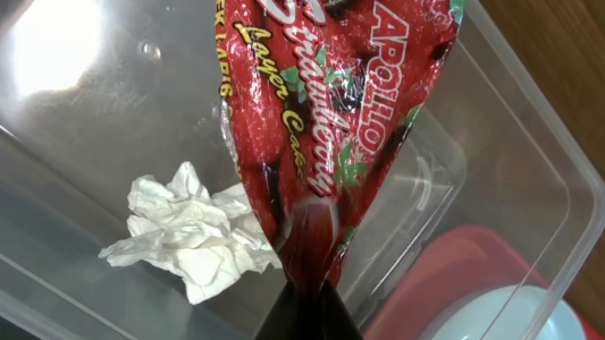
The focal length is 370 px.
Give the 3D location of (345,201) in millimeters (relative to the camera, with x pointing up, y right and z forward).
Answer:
(-7, 10, 83)

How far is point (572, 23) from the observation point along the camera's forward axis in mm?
293

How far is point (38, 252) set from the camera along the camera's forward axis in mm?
197

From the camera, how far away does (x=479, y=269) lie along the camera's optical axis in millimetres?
285

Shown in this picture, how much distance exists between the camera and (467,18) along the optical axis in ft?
0.87

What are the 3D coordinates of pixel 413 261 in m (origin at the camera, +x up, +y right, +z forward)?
(-0.066, 0.080, 0.264)

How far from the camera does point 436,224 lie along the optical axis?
0.27 m

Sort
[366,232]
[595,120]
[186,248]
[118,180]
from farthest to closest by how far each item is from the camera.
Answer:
1. [595,120]
2. [366,232]
3. [118,180]
4. [186,248]

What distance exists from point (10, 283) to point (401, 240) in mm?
233

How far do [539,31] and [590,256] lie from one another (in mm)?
207

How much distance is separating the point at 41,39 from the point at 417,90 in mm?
198

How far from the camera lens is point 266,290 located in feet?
0.78

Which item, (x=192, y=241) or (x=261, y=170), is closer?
(x=261, y=170)

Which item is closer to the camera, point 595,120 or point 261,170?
point 261,170

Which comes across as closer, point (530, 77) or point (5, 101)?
point (5, 101)

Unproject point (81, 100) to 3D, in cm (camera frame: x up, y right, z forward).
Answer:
(3.7, -11.7, 19.7)

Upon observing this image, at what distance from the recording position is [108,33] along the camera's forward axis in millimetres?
197

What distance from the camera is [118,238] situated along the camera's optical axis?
0.21 meters

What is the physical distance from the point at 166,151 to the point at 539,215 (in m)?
0.29

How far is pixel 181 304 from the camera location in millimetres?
219

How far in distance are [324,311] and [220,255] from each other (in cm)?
11.8

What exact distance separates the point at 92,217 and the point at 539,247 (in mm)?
334

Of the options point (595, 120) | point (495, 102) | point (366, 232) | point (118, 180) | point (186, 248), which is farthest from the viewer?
point (595, 120)
